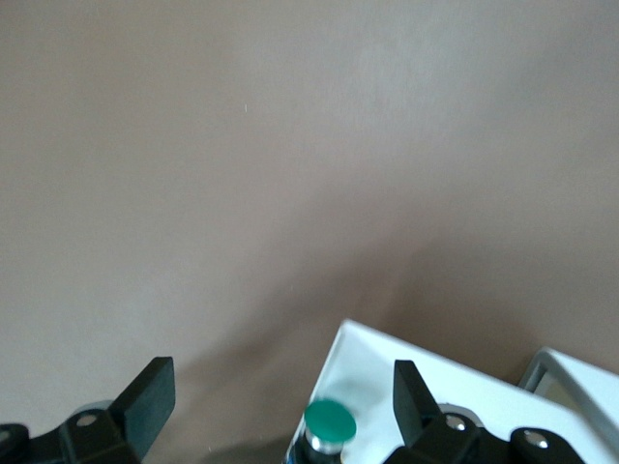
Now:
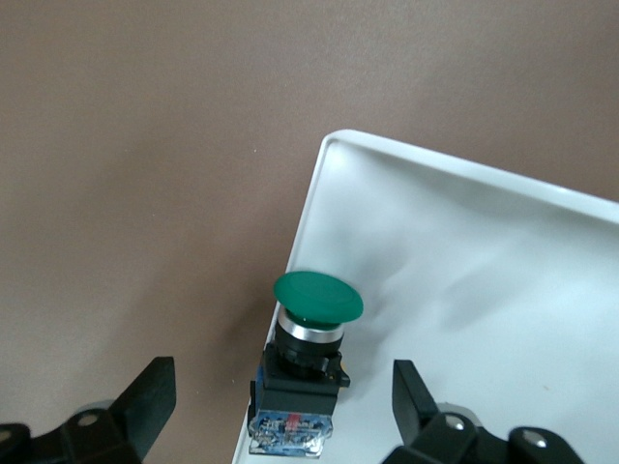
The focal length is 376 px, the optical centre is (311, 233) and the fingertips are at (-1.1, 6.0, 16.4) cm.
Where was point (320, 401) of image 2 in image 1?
out of view
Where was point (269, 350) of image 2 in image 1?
[297, 446]
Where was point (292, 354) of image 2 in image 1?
[311, 456]
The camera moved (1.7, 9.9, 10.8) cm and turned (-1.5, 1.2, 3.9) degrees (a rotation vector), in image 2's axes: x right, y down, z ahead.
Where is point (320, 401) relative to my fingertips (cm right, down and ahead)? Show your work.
Match in image 1: out of view, so can't triangulate
Estimated depth ~ 19.1 cm
Right of the camera = (x - centre x) * depth / focal length = (320 - 311) * 19.1 / 376 = 0.5 cm
Down from the camera = (y - centre y) * depth / focal length = (401 - 233) * 19.1 / 376 = 8.5 cm
Offset = (right, down, depth) - fingertips = (0.5, 8.5, 19.1) - (-1.1, 6.0, 16.4) = (1.6, 2.5, 2.7) cm
Is that point where the fingertips would close? no
